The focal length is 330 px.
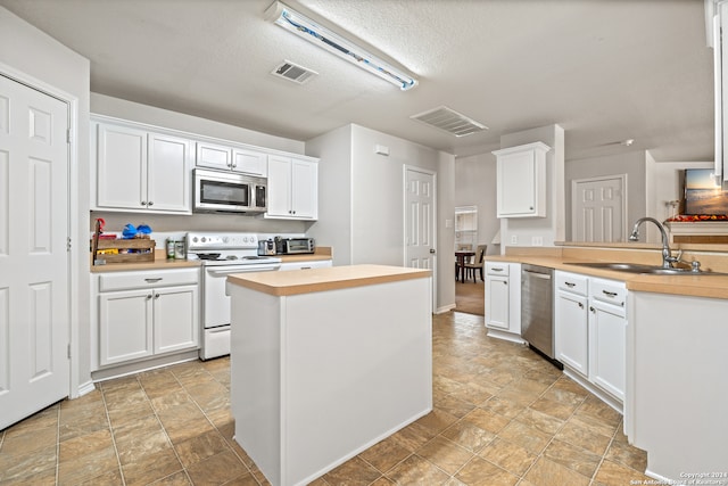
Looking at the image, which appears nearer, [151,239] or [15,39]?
[15,39]

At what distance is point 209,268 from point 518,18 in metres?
3.03

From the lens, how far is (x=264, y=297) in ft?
4.93

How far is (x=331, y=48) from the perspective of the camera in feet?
7.33

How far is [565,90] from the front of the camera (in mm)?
3029

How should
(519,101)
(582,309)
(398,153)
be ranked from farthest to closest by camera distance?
(398,153), (519,101), (582,309)

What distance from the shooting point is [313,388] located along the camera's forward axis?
59.2 inches

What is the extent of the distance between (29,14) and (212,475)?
9.15ft

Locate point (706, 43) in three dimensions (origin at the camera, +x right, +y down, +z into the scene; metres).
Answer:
(2.32, -1.34, 2.26)

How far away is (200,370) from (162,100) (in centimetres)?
255

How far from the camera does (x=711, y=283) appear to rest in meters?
1.44

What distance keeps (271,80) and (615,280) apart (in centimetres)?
296

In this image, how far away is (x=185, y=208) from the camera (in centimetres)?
331

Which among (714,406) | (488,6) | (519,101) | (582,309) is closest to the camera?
(714,406)

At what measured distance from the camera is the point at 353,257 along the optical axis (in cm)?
393

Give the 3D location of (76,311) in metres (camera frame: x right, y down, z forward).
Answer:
(-2.02, 0.48, 2.35)

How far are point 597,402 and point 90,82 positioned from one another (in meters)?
4.64

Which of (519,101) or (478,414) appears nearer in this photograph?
(478,414)

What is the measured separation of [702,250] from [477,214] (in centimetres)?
649

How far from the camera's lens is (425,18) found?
6.68ft

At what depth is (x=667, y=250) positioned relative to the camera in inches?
93.3

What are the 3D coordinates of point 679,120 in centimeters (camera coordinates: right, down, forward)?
(366, -143, 388)

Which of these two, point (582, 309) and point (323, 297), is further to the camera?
point (582, 309)
